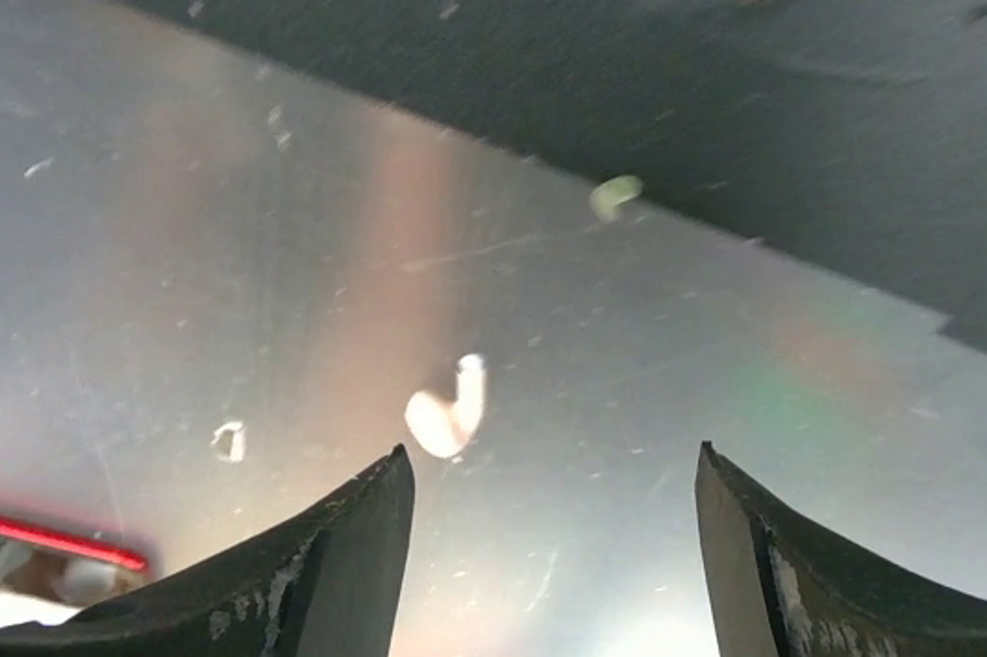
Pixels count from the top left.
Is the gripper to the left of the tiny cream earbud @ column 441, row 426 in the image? Nope.
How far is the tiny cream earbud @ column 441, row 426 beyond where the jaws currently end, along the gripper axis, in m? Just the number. 0.037
